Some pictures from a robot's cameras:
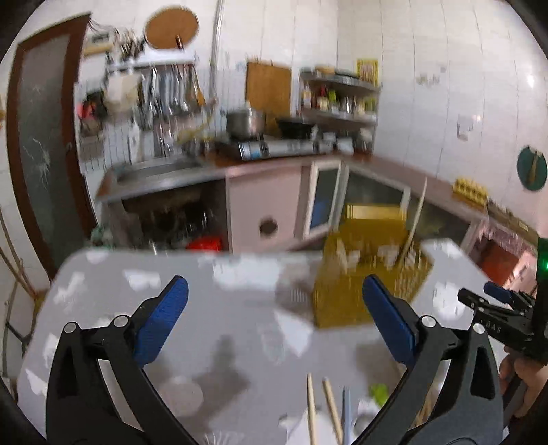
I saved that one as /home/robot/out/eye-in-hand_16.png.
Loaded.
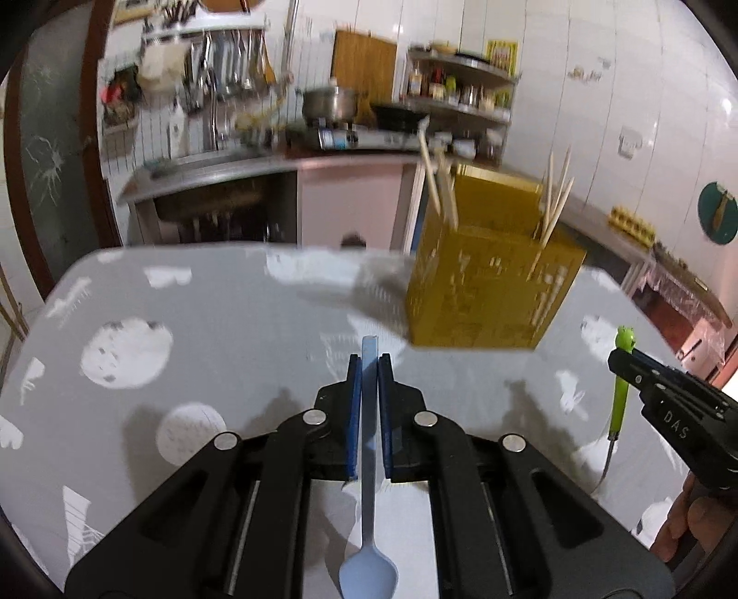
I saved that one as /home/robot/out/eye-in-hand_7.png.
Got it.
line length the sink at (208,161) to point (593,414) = 1229 mm
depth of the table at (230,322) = 264 mm
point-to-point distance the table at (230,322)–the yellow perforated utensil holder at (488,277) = 248 mm
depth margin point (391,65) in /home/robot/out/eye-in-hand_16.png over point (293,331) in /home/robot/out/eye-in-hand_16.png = 1040 mm
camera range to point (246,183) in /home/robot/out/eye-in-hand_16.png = 1095 mm
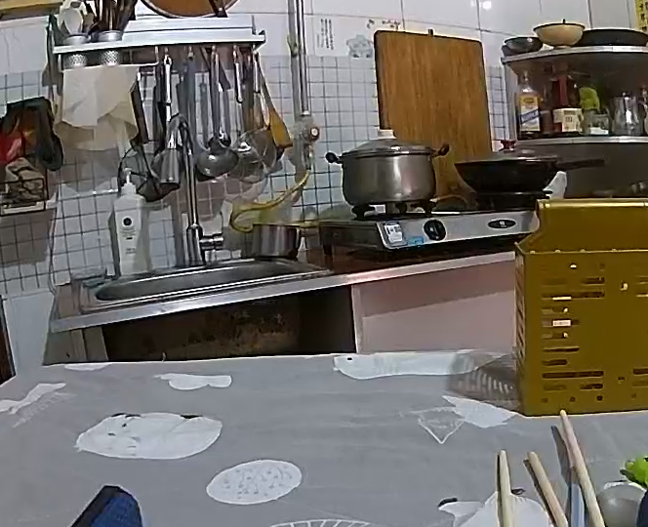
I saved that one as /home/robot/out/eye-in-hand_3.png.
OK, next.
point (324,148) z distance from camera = 1837 mm
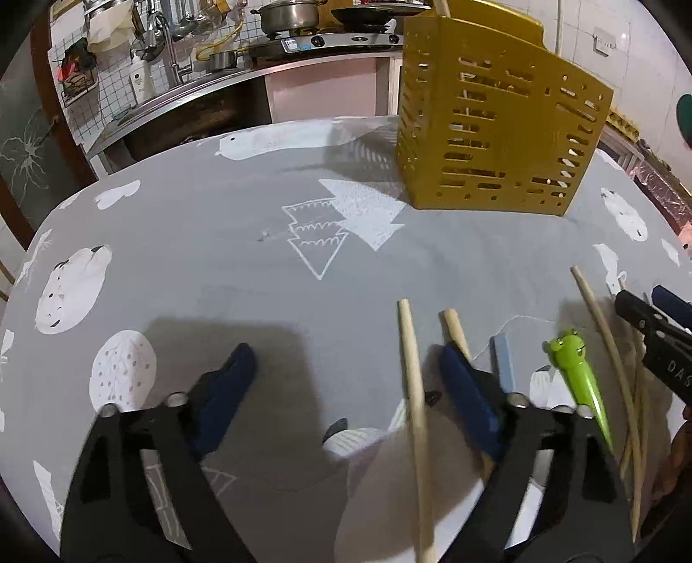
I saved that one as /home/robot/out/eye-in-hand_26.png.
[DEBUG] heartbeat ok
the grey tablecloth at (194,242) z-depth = 159 mm
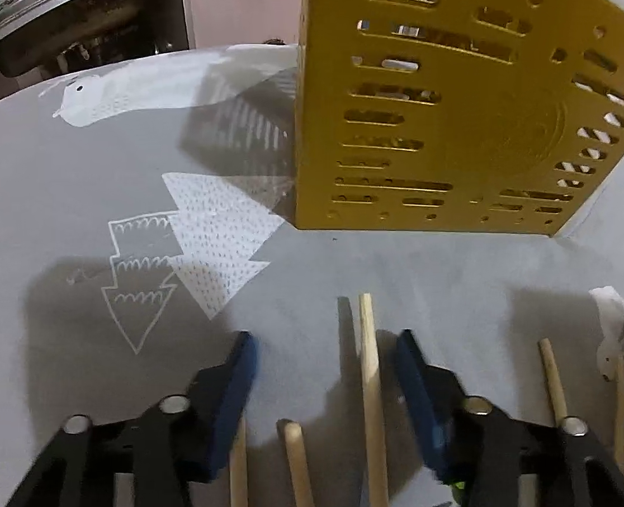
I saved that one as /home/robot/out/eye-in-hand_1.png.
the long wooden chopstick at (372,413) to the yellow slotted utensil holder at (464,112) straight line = 105 mm
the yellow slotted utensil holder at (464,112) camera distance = 99 mm
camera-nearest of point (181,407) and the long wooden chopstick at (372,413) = Point (181,407)
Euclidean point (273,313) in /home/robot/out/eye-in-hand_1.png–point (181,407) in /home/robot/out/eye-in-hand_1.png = 63 mm
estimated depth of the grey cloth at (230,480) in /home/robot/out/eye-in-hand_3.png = 374 mm
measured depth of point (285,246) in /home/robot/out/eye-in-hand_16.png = 1529 mm
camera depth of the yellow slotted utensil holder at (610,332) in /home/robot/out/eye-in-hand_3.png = 424 mm
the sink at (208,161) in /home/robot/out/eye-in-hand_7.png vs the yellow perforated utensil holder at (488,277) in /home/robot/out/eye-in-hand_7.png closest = The yellow perforated utensil holder
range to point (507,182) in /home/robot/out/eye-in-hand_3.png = 1654 mm
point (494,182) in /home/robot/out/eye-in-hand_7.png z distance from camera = 249 mm
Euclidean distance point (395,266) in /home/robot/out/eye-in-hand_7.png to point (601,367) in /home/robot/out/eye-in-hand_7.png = 312 mm
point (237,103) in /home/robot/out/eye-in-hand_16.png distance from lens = 1382 mm
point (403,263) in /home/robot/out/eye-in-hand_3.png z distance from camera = 1321 mm
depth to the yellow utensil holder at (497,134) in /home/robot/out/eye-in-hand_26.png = 129 mm
